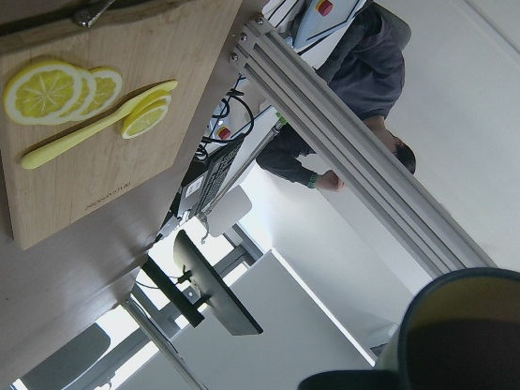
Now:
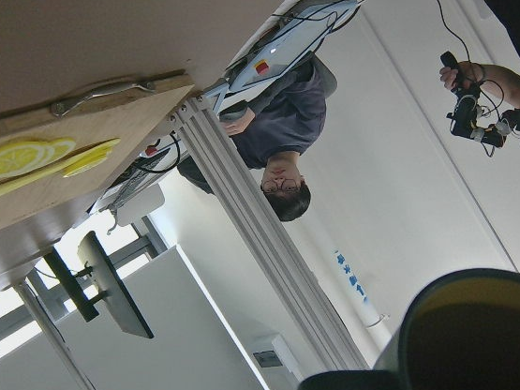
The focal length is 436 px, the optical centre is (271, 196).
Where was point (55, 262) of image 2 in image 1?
[154, 271]
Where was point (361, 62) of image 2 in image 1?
[430, 13]
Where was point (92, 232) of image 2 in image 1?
[182, 231]
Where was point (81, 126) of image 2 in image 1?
[120, 47]
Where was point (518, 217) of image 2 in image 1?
out of view
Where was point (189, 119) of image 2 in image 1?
[253, 49]
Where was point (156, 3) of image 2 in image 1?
out of view
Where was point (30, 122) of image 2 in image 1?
[51, 33]
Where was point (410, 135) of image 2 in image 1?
[505, 79]
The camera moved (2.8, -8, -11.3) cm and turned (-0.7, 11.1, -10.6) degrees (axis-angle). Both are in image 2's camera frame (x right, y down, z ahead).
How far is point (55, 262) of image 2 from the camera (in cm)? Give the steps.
In image 1: (154, 271)
Lens distortion: small
With the camera's turn undone = (154, 271) rotated by (0.7, -11.1, 10.6) degrees = (45, 238)
Parallax in y = 238 - 262 = -24 px
Pixels from centre = 238 - 196 = 42 px
Depth = (focal length · move down - pixels from centre · move ahead) / parallax = (436 · (-8) - 42 · (-11.3)) / (-24) = (-3488 - (-474.6)) / (-24) = -3013.4 / (-24) = 125.6 cm
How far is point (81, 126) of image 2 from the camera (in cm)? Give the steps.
In image 1: (120, 47)
Lens distortion: small
With the camera's turn undone = (120, 47) rotated by (0.7, -11.1, 10.6) degrees = (52, -8)
Parallax in y = -8 - 126 = -134 px
Pixels from centre = -8 - 196 = -204 px
Depth = (focal length · move down - pixels from centre · move ahead) / parallax = (436 · (-8) - (-204) · (-11.3)) / (-134) = (-3488 - 2305.2) / (-134) = -5793.2 / (-134) = 43.2 cm
